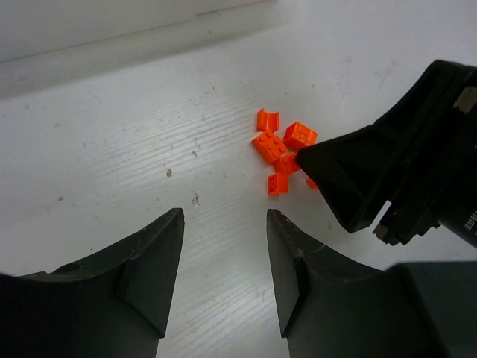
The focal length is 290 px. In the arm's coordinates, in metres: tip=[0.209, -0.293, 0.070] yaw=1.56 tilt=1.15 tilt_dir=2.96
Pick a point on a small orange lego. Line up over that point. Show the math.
Small orange lego: pixel (299, 137)
Spot straight below the gripper: (198, 226)
Offset right in the picture ≈ 0.078 m
Offset up in the picture ≈ 0.073 m
Picture right, in the arm's axes = (cos(yaw), sin(yaw)) = (cos(1.56), sin(1.56)) = (0.011, 1.000)
Picture up, in the arm's axes = (-sin(yaw), cos(yaw)) = (-1.000, 0.011)
Move = offset right * picture right + offset up * picture up = 0.078 * (0.011, 1.000) + 0.073 * (-1.000, 0.011) = (-0.072, 0.079) m
Goal = tip + move = (0.209, -0.293) + (-0.072, 0.079) = (0.137, -0.214) m
Distance to move = sqrt((-0.072)^2 + 0.079^2) = 0.107 m
Lined up before the move (within 0.02 m)? 0.107 >= 0.02, so no
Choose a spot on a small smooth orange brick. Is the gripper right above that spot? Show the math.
Small smooth orange brick: pixel (279, 179)
Spot straight below the gripper: (198, 226)
Offset right in the picture ≈ 0.061 m
Offset up in the picture ≈ 0.037 m
Picture right, in the arm's axes = (cos(yaw), sin(yaw)) = (cos(1.56), sin(1.56)) = (0.011, 1.000)
Picture up, in the arm's axes = (-sin(yaw), cos(yaw)) = (-1.000, 0.011)
Move = offset right * picture right + offset up * picture up = 0.061 * (0.011, 1.000) + 0.037 * (-1.000, 0.011) = (-0.036, 0.061) m
Goal = tip + move = (0.209, -0.293) + (-0.036, 0.061) = (0.173, -0.232) m
Distance to move = sqrt((-0.036)^2 + 0.061^2) = 0.071 m
Lined up (within 0.02 m)? 0.071 >= 0.02, so no
